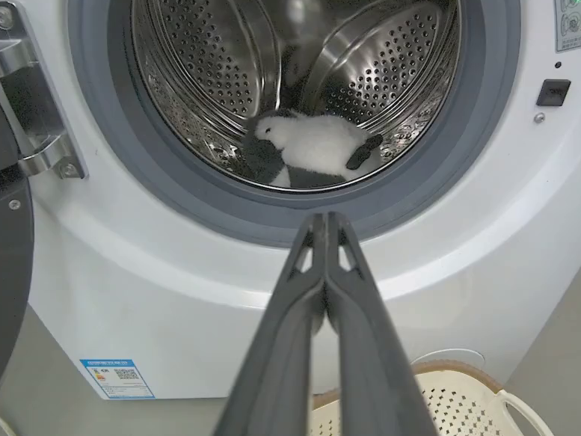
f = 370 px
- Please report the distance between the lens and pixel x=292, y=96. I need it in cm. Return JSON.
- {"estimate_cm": 67.1}
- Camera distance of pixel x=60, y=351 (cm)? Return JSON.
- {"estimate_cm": 66.7}
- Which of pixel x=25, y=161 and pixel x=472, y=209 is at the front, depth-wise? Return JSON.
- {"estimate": "pixel x=25, y=161"}
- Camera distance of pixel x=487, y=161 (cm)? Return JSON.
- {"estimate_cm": 31.5}
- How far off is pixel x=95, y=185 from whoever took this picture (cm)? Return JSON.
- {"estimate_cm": 35.1}
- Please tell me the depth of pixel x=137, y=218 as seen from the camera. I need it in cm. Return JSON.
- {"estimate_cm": 37.3}
